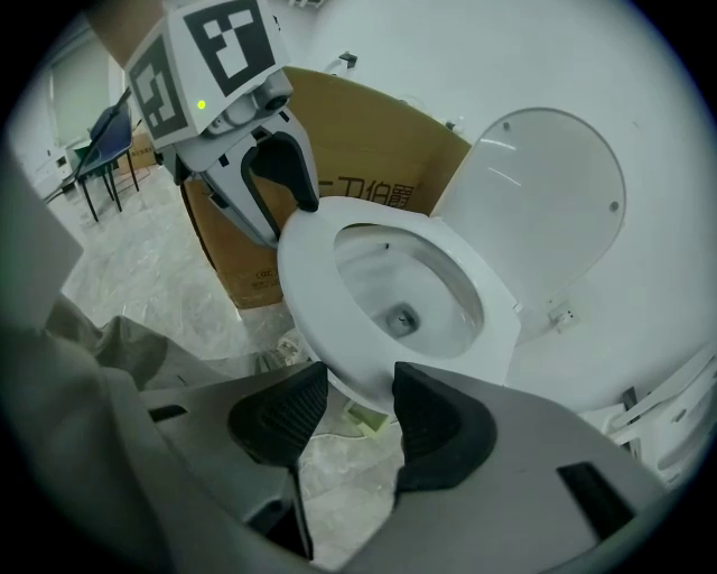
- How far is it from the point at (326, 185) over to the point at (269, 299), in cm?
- 44.3 cm
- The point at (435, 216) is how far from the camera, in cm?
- Estimated at 41.9 cm.
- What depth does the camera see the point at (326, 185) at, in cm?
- 34.4 cm from the camera.
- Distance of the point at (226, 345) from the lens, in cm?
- The point at (226, 345) sits about 47.9 cm away.
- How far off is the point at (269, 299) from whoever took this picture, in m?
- Somewhere near 0.575 m.
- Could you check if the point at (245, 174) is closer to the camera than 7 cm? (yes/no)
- no
